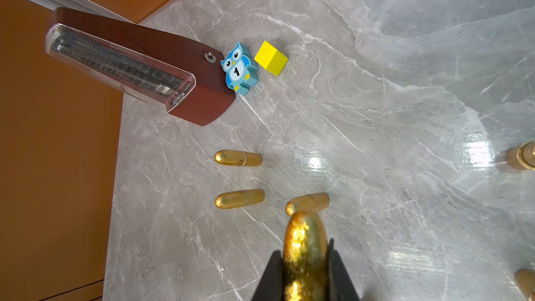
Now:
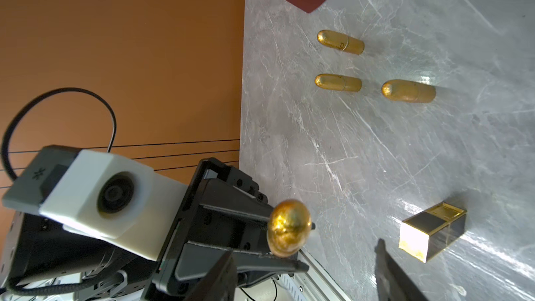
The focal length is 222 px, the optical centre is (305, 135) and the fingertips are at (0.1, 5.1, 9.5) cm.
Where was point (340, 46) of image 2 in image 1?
[239, 163]
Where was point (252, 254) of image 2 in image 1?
out of view
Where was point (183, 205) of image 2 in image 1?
out of view
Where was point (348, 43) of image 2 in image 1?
[246, 159]
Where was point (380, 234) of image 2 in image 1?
out of view
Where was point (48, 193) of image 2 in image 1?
out of view
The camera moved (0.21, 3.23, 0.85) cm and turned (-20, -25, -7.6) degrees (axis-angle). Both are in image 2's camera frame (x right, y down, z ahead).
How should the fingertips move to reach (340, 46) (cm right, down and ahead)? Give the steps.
In image 1: (239, 163)
Lens distortion: small, but non-square pixels can throw off triangulation
Depth: about 28.1 cm
Right of the camera: about 4.4 cm
Down from the camera: about -10.5 cm
From the fingertips = (right, down, depth) - fingertips = (4.4, -10.5, 28.1) - (0.1, 5.1, 9.5) = (4.3, -15.6, 18.6) cm
Between the fingers? no
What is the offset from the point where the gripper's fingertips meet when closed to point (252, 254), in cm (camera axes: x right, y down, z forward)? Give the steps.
In image 1: out of view, so can't triangulate
Depth: about 13.6 cm
Right of the camera: about -3.2 cm
Down from the camera: about 6.8 cm
From the fingertips = (right, down, depth) - fingertips = (-3.2, 6.8, 13.6) - (0.1, 5.1, 9.5) = (-3.3, 1.7, 4.1) cm
Between the fingers? no
